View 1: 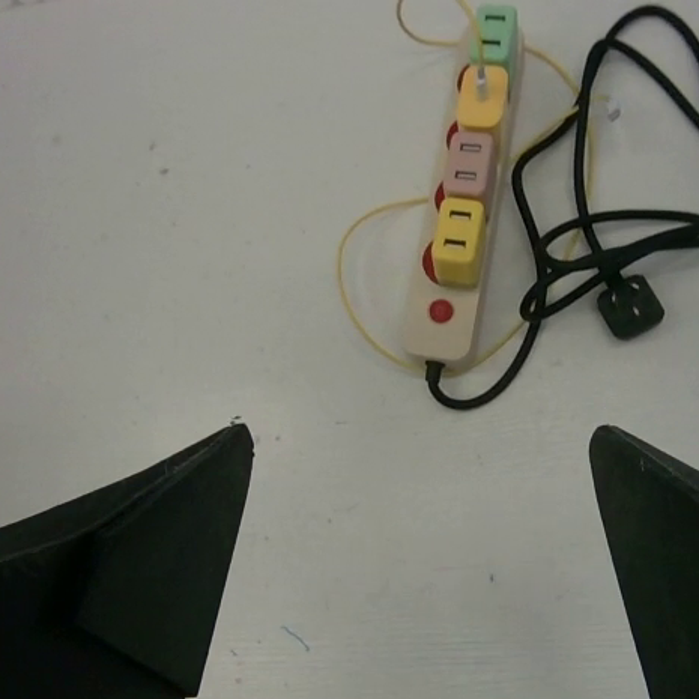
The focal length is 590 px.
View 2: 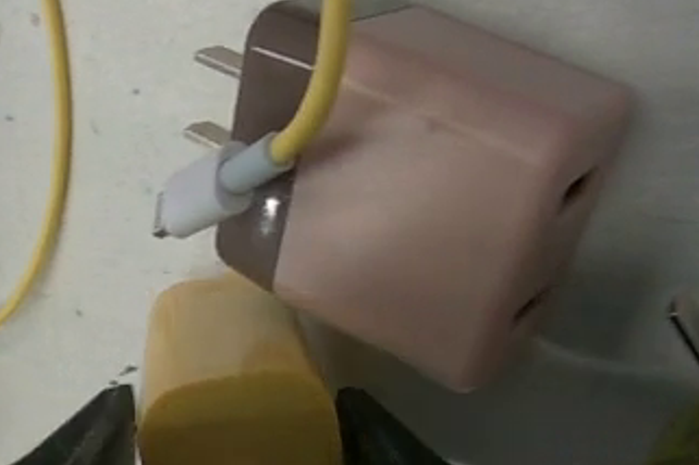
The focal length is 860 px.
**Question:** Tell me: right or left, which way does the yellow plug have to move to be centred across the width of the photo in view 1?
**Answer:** left

